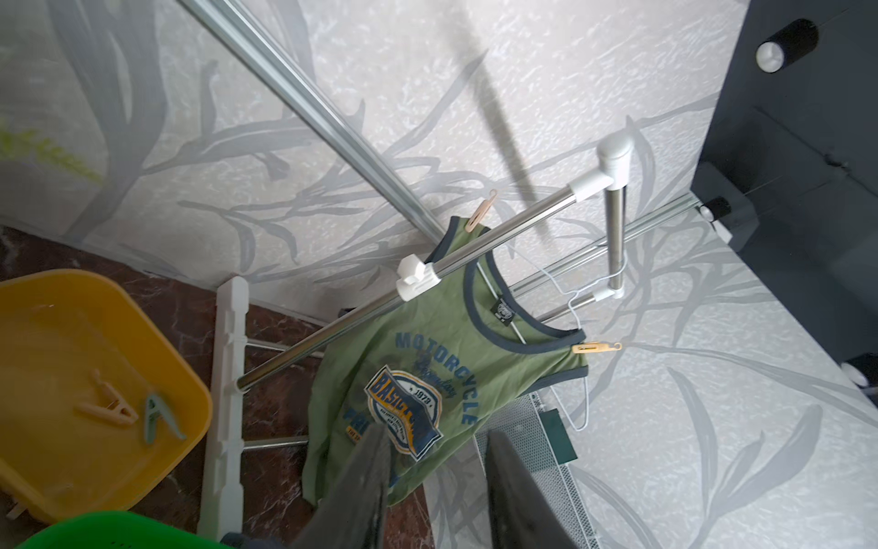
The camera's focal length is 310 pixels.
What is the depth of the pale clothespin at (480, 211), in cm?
48.6
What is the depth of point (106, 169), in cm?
38.1
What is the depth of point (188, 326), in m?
0.499
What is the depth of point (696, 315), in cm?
74.1
